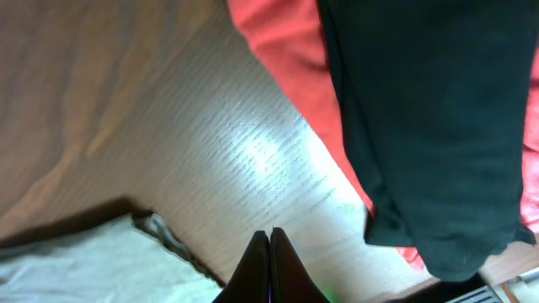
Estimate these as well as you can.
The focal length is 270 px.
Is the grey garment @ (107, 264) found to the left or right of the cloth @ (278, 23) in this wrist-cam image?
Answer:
left
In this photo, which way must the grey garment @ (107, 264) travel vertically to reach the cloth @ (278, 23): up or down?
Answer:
up
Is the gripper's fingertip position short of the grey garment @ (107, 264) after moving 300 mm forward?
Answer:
No
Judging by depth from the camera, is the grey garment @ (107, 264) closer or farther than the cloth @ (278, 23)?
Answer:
farther
